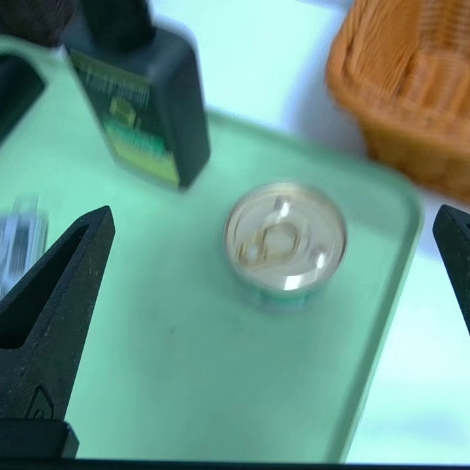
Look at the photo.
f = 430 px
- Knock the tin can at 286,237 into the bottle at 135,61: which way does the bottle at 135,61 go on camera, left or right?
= left
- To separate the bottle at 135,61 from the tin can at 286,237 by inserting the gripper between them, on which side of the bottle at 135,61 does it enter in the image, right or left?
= right
